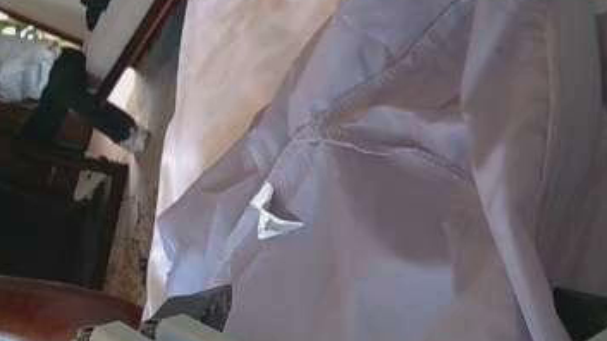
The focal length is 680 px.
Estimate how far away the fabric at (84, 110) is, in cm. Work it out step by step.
Actual size ≈ 48.4 cm
Opposite edges: (43, 90), (129, 133)
Size in pixels = √((129 − 43)² + (133 − 90)²) = 96 px
Depth = focal length × actual size / size in pixels = 680 × 48.4 / 96 = 342.8 cm
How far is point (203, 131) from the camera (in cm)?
63.1
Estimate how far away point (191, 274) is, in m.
0.47
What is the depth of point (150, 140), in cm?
347.8
